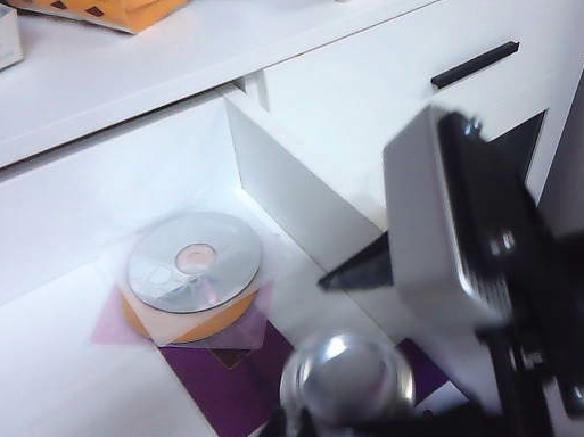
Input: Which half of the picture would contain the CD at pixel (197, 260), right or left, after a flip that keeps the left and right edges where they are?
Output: Left
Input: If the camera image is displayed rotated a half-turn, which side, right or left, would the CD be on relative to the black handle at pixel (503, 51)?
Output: Right
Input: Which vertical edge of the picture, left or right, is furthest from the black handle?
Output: Left
